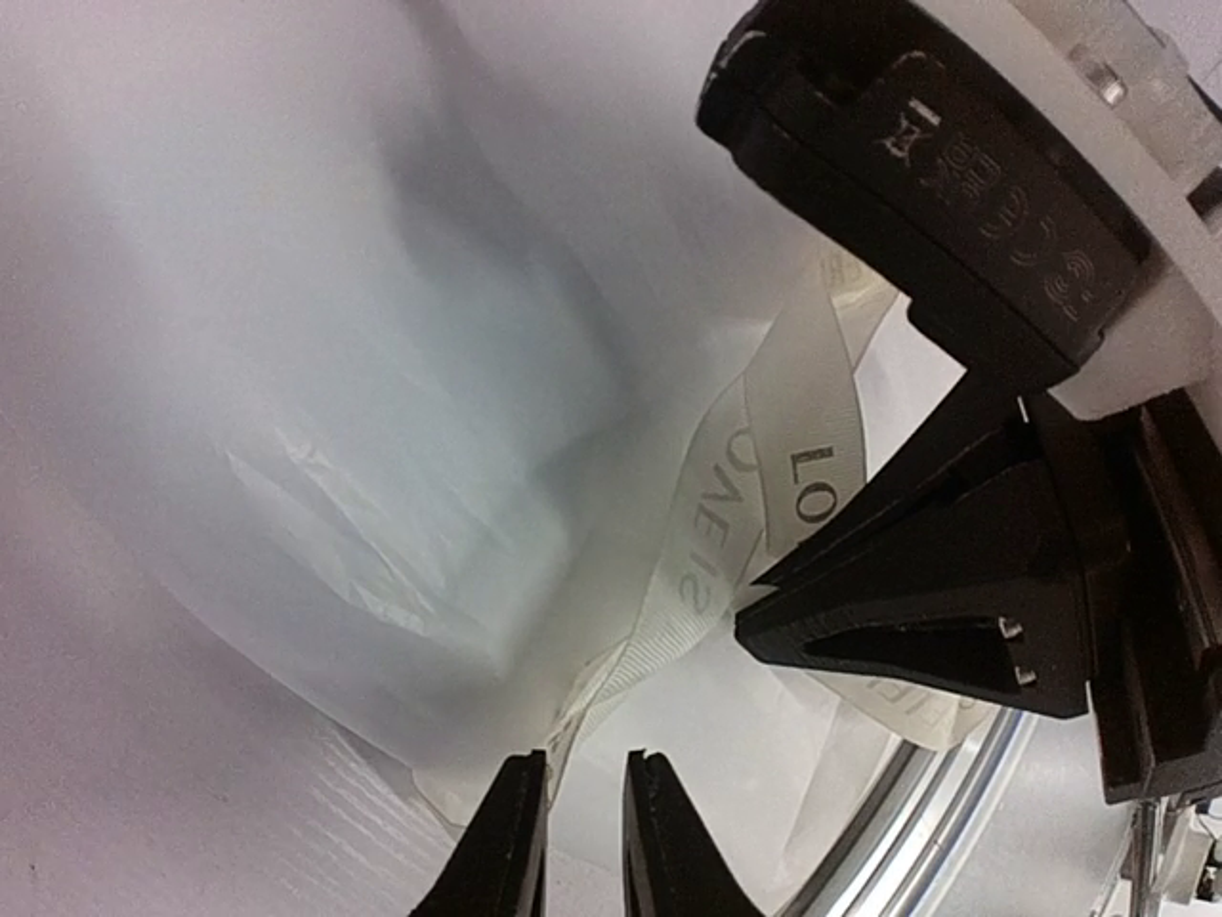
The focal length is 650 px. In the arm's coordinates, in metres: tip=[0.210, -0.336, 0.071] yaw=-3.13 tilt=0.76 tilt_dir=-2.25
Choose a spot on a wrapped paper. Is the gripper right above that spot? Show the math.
Wrapped paper: at (382, 383)
Where the gripper would land: (596, 775)
Error right in the picture ≈ -0.019 m
Error up in the picture ≈ 0.072 m
Picture right, in the arm's axes = (cos(yaw), sin(yaw)) = (cos(-3.13), sin(-3.13)) = (-1.000, -0.012)
Picture up, in the arm's axes = (-sin(yaw), cos(yaw)) = (0.012, -1.000)
Move = error right × picture right + error up × picture up = -0.019 × (-1.000, -0.012) + 0.072 × (0.012, -1.000) = (0.020, -0.072) m
Target = tip + move = (0.210, -0.336) + (0.020, -0.072) = (0.230, -0.408) m
Distance to move = √(0.020² + (-0.072)²) = 0.075 m
Lined up (within 0.02 m)? 0.075 ≥ 0.02, so no
